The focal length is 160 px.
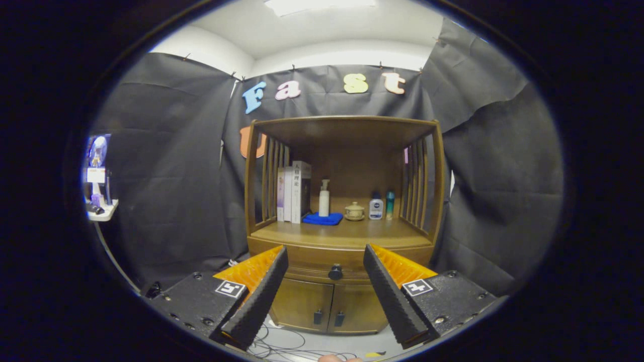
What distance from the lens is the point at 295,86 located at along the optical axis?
3.831 ft

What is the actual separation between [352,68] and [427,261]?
5.676ft

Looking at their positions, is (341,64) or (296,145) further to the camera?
(341,64)

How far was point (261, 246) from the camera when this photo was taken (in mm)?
409

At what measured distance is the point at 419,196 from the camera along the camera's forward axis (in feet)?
1.614

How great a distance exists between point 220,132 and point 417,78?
188.9 cm

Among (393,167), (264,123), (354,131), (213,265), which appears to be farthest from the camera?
(213,265)

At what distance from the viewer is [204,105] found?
84.9 centimetres

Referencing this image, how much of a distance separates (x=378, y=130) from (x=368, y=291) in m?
0.570

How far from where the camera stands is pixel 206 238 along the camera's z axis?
880 millimetres

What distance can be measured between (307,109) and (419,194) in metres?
1.063

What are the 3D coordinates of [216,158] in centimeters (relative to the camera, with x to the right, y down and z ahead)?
(-86.1, -22.5, 103.5)

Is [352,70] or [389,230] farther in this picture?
[352,70]

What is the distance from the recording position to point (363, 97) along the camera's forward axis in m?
1.112

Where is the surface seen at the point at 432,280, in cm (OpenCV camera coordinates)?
(6.3, 6.6, 6.1)

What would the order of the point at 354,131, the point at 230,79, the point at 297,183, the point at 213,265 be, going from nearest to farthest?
the point at 354,131 < the point at 297,183 < the point at 213,265 < the point at 230,79

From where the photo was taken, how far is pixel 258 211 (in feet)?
3.405

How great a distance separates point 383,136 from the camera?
52.7 cm

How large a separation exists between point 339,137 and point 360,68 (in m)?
1.255

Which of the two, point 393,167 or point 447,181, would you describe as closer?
point 393,167

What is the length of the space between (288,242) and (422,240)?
0.393 metres

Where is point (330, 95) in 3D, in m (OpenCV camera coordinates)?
(0.031, -0.816, 1.135)

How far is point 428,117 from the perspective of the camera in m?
1.009
